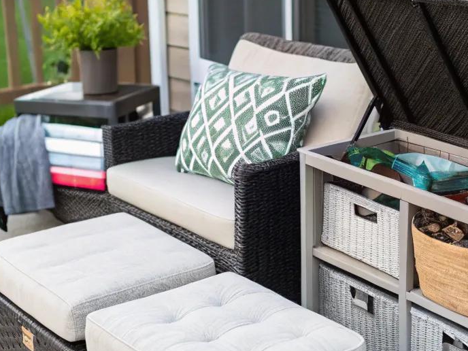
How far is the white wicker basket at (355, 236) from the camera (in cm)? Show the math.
Opposite edges: (325, 183), (398, 277)
True size: about 34.9 cm
Apparent size = sqrt((398 - 325)^2 + (277 - 183)^2) = 119 px
Focal length: about 940 px
Distance from the camera = focal length * true size / apparent size = 940 * 34.9 / 119 = 275.7 cm
